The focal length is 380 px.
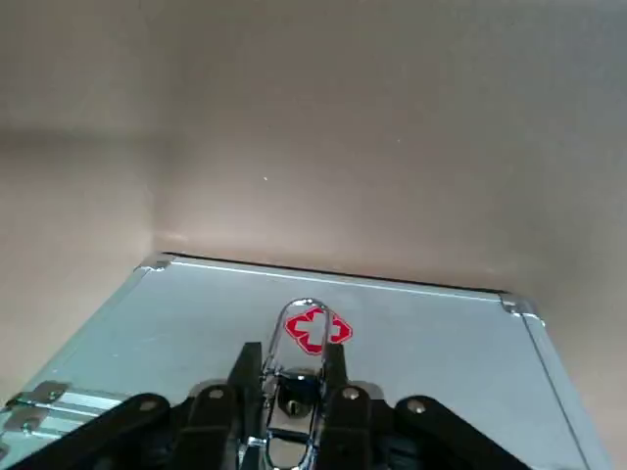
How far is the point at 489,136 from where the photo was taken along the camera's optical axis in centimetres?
18.7

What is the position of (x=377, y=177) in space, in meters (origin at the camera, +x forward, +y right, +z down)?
(0.207, 0.034, -0.034)

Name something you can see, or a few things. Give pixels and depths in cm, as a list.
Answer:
- chrome clasp [293,385]: 14.5 cm
- red cross [319,332]: 19.3 cm

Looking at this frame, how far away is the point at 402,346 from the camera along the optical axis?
187 mm

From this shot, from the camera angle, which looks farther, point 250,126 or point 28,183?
point 28,183

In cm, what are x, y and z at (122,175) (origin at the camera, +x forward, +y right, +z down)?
(23.2, -11.8, -4.0)

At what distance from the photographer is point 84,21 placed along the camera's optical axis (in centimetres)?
18.9

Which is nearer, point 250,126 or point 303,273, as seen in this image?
point 250,126

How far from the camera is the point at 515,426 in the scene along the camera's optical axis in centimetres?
15.1

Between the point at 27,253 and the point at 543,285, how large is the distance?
13.91 inches

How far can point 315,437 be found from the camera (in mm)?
134

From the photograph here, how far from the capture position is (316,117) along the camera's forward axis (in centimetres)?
19.6

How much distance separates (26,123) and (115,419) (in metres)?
0.21

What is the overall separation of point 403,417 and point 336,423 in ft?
0.07

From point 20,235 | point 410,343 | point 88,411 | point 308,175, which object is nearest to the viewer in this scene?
point 88,411

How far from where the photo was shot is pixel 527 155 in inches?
7.45

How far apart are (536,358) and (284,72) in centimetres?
18.6

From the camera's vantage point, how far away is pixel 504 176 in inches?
7.74
